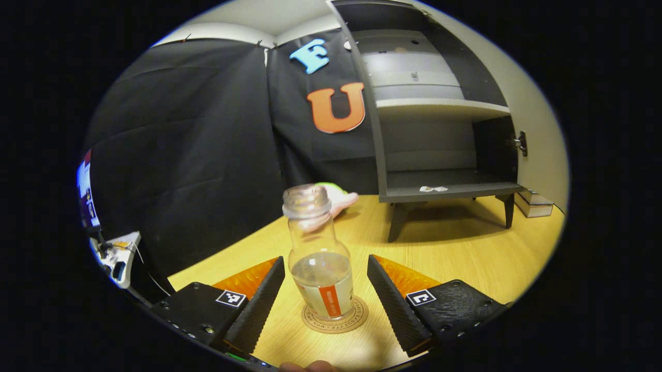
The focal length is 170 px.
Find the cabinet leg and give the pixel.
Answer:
(509, 210)

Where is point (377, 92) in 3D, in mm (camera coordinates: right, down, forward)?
(159, -371, 460)

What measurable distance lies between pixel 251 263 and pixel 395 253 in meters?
0.310

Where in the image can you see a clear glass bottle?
(319, 263)

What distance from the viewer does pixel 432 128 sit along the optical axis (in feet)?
1.405

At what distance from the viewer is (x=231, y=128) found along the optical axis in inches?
25.91

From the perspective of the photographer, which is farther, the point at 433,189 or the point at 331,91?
the point at 331,91

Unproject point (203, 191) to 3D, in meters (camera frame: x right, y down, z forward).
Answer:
(-0.573, 0.020, 0.586)

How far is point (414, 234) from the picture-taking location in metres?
0.335

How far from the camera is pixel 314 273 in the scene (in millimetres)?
113

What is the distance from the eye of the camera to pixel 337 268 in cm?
11.7

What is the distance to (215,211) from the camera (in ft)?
2.074

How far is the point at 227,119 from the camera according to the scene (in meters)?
0.634

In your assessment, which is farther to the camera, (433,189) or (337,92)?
(337,92)

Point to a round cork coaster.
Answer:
[336,325]

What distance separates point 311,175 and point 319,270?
0.743 metres

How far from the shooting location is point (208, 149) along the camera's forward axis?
588mm

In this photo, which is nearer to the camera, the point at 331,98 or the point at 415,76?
the point at 415,76

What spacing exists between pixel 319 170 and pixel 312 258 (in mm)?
697

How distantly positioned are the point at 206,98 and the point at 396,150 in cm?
89.8

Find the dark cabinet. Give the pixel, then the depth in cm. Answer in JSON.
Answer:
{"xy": [429, 113], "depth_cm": 30.9}
